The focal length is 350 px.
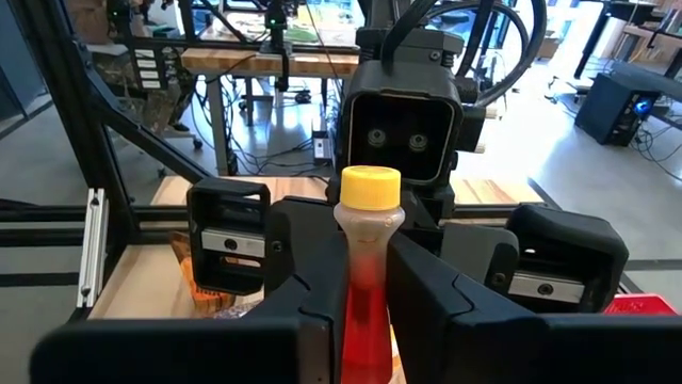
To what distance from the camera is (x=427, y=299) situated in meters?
0.068

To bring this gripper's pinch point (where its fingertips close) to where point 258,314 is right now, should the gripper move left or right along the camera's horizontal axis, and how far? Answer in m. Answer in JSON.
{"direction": "left", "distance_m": 0.024}

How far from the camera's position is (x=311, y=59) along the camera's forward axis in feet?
4.649

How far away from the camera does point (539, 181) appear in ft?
8.020

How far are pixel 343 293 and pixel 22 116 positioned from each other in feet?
11.383

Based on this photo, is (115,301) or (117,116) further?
(115,301)

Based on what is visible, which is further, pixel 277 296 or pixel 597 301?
pixel 597 301

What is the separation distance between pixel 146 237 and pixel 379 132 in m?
0.501

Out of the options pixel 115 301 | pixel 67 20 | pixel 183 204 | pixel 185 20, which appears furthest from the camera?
pixel 185 20

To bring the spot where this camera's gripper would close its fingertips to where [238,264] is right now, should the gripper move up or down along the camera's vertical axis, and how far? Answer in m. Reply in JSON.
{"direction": "down", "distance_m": 0.020}

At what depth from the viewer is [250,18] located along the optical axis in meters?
1.949

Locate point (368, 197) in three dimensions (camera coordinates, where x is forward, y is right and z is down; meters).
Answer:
(0.094, 0.008, 0.002)

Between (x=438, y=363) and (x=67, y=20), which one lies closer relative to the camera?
(x=438, y=363)

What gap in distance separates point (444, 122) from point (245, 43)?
60.69 inches

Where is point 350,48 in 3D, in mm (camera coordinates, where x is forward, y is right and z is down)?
(1499, 45, -611)

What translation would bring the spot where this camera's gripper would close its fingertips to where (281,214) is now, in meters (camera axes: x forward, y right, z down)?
(0.030, -0.034, -0.009)

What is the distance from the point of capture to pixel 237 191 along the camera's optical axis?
0.516 feet

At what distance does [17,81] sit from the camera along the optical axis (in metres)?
2.586

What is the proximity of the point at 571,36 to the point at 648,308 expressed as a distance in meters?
4.583

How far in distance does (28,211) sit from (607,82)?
12.373ft

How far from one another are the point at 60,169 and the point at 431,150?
2606mm

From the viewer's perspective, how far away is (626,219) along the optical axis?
215.8cm

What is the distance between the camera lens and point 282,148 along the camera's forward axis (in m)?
2.257

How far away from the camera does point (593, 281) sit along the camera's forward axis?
0.144 meters

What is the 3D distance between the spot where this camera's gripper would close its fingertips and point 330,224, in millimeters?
31

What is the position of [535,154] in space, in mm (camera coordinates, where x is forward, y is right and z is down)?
(2791, 1583, -290)

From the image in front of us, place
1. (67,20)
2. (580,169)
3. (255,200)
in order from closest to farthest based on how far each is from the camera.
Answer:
(255,200)
(67,20)
(580,169)
